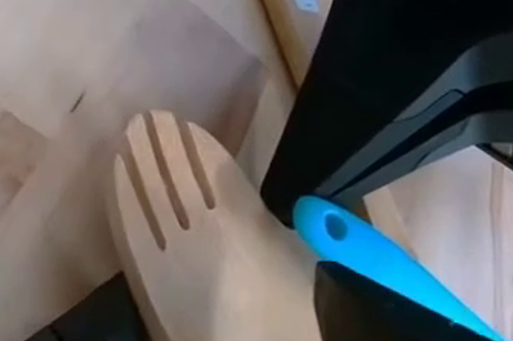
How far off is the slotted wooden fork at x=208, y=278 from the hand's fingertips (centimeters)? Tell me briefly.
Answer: Estimated at 1.2 centimetres.
